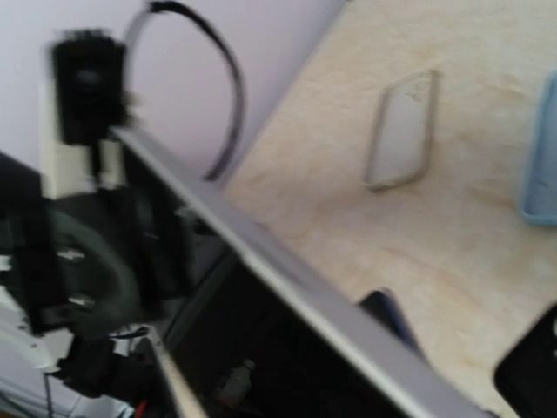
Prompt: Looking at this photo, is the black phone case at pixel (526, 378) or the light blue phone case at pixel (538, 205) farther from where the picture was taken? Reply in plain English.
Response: The light blue phone case.

